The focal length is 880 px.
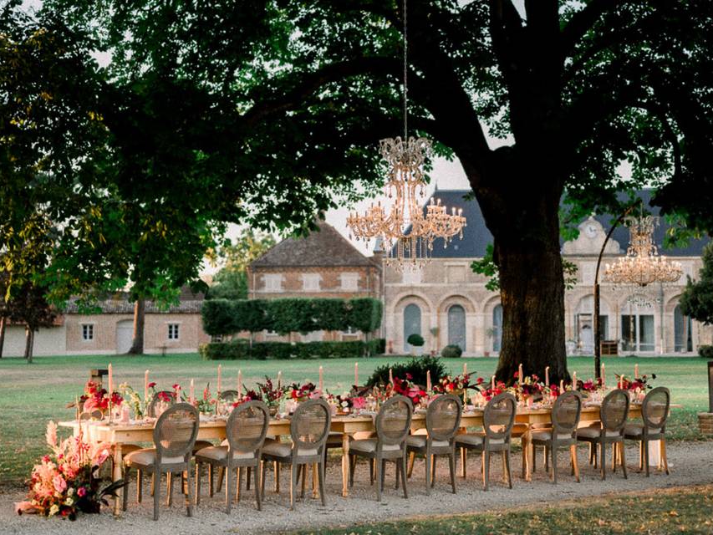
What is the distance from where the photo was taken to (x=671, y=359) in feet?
157

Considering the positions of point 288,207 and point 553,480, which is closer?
point 553,480

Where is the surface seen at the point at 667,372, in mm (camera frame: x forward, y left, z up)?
(33675, -11846, -3997)

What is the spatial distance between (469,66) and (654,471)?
6.79 meters

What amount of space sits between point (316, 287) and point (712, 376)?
4333cm

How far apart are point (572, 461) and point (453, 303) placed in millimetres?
46867

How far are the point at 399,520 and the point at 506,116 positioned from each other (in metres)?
11.1

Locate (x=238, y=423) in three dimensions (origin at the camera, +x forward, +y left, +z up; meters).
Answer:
(8.67, 1.16, -1.54)

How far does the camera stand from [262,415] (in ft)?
28.9

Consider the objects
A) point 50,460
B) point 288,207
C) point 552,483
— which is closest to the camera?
point 50,460

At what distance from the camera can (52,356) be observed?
2252 inches

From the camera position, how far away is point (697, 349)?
5394cm

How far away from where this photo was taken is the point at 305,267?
188 feet

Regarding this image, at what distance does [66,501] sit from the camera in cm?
802

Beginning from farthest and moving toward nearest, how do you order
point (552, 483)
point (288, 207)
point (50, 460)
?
point (288, 207) > point (552, 483) > point (50, 460)

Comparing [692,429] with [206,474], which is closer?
[206,474]

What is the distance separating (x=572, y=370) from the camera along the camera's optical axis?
32974 mm

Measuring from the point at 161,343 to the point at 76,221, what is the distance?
50.4m

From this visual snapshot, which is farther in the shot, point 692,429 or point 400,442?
point 692,429

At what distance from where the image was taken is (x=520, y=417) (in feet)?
34.6

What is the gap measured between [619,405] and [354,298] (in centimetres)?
4190

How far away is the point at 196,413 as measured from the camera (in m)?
8.40

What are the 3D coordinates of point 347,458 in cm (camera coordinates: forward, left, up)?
(956, 10, -208)
